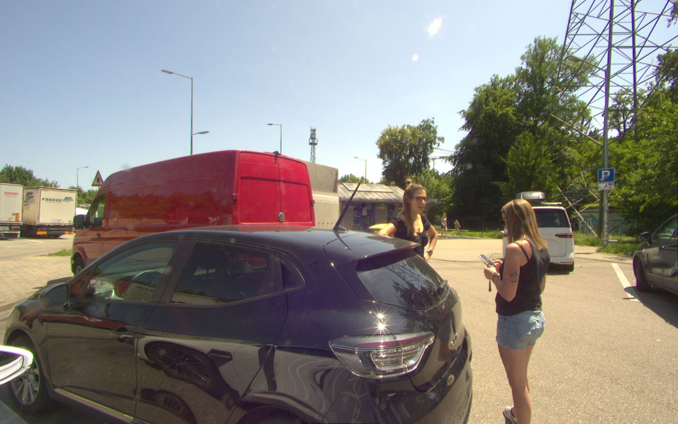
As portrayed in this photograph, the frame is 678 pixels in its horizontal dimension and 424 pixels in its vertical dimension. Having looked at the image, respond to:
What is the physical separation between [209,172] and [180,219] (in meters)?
0.97

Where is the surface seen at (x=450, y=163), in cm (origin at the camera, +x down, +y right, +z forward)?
(-807, 1701, 5309)

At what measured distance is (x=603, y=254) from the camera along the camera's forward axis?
14.8m

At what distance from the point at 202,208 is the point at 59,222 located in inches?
1215

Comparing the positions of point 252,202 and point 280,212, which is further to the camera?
point 280,212

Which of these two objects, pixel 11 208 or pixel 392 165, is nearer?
pixel 11 208

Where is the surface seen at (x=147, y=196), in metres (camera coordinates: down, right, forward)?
(-0.37, -3.51, 6.31)

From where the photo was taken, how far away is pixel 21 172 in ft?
221

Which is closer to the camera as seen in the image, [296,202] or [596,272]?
[296,202]

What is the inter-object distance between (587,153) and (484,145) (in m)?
22.9

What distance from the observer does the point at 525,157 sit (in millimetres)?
31800

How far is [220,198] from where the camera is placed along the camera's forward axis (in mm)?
5033

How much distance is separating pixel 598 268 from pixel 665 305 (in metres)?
5.50

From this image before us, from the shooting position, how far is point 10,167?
2613 inches

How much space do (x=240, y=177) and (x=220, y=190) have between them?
365 millimetres

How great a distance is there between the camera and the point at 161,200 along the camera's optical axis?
5953mm

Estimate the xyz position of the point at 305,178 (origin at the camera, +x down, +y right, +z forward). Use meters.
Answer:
(-0.67, -0.59, 6.07)

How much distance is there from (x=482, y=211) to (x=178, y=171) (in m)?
51.8

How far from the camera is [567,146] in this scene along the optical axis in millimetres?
49623

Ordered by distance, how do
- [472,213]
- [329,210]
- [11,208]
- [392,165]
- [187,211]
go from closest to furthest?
[187,211], [329,210], [11,208], [472,213], [392,165]

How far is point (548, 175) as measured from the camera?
3046cm

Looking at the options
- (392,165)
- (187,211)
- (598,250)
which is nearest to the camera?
(187,211)

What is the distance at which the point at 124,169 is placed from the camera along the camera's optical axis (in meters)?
7.14
